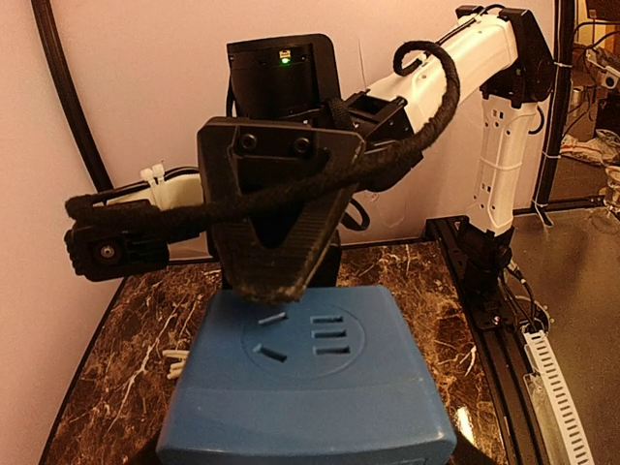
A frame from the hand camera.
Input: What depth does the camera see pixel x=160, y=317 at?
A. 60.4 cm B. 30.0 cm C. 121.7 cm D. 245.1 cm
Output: A. 60.4 cm
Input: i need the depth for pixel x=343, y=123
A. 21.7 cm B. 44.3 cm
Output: A. 21.7 cm
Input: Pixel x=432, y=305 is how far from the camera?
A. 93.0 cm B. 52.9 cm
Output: B. 52.9 cm
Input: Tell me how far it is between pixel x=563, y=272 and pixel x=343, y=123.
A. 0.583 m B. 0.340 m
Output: A. 0.583 m
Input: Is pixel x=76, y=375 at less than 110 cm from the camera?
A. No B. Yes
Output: B. Yes
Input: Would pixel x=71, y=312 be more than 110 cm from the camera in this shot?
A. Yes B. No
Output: B. No
